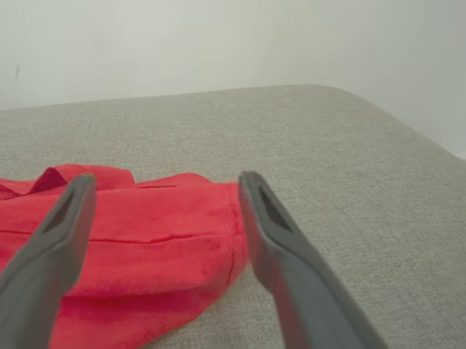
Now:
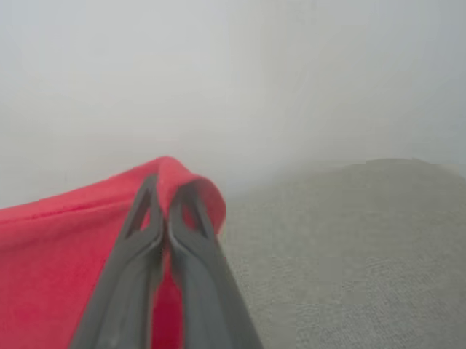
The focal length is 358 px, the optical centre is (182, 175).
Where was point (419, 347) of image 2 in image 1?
[313, 167]
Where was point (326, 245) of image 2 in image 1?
[247, 112]
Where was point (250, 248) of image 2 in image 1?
[179, 110]
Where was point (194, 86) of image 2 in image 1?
out of view
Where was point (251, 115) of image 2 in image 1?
[198, 27]
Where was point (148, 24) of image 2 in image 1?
out of view
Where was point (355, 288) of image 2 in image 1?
[267, 134]
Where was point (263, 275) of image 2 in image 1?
[187, 123]
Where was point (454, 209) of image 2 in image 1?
[359, 106]
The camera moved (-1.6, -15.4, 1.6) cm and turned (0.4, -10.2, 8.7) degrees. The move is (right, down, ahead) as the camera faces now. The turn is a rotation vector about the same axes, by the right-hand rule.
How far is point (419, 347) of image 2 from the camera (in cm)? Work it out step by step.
In image 1: (313, 167)
Lens distortion: too large to triangulate
Depth: about 26.2 cm
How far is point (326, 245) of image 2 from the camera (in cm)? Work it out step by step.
In image 1: (247, 112)
Lens distortion: small
Without the rotation = (247, 112) rotated by (-0.4, 10.2, -8.7) degrees = (305, 97)
Shift in y = 97 - 245 = -148 px
Pixels from centre = 97 - 175 = -78 px
Depth = (focal length * move down - pixels from centre * move ahead) / shift = (358 * (-15.4) - (-78) * 1.6) / (-148) = (-5513.2 - (-124.8)) / (-148) = -5388.4 / (-148) = 36.4 cm
